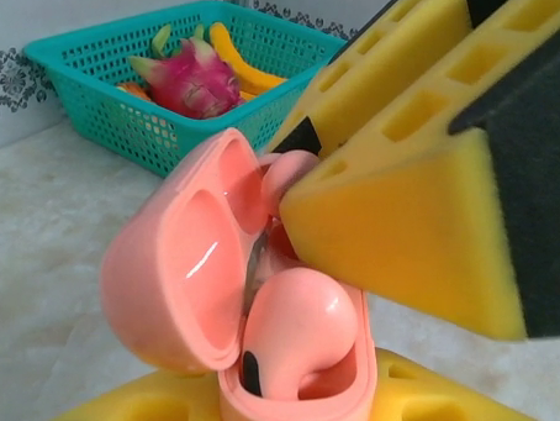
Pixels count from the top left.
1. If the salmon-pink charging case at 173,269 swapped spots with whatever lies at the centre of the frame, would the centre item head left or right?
Left
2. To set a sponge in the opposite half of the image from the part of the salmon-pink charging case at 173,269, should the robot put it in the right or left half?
Right
